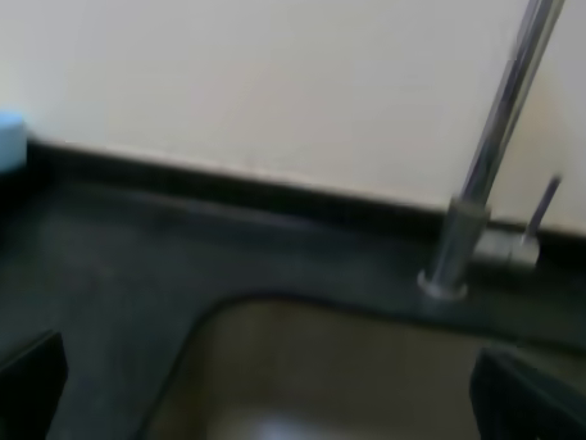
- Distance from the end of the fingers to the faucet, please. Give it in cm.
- Approximately 35.1cm
